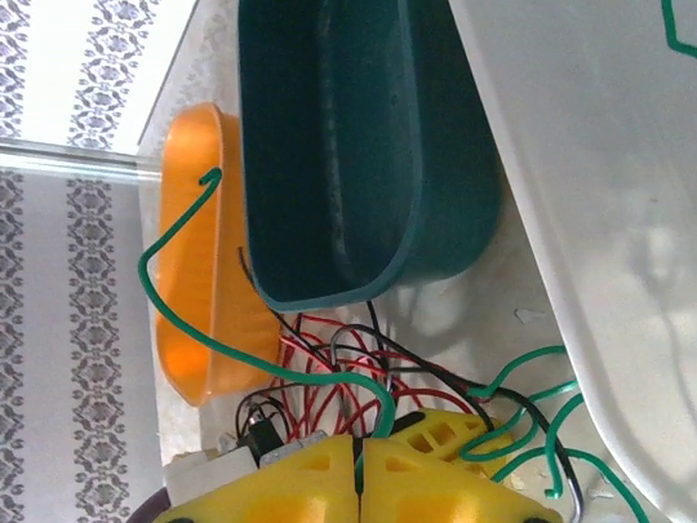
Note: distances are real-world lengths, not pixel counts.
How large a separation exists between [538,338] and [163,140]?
2.180 ft

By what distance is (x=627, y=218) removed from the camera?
6.86 inches

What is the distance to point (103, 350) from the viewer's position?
31.46 inches

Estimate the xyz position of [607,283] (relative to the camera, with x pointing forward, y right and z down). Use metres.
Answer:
(0.153, 0.079, 0.007)

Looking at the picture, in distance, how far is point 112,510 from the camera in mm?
724

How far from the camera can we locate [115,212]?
892 millimetres

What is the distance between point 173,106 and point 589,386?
0.688 meters

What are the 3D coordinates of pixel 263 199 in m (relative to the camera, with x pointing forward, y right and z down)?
(0.321, -0.053, -0.039)

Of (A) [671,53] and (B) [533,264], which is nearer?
(A) [671,53]

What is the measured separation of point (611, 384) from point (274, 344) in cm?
29.6

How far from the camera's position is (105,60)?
27.44 inches

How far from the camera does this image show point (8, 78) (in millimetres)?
696

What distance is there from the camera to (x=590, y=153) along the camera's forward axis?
0.588ft

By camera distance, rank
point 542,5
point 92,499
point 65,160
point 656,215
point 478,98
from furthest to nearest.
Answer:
point 65,160 → point 92,499 → point 478,98 → point 542,5 → point 656,215

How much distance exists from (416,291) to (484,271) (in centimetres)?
5.1

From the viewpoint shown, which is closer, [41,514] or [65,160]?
[41,514]

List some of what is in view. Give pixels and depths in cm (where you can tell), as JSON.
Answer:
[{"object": "teal tray", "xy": [351, 112], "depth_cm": 33.9}, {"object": "green cable", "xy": [180, 322]}, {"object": "orange tray", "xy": [212, 280]}, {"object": "white tray", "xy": [584, 151], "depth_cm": 17.7}]

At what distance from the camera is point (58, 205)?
2.768 feet
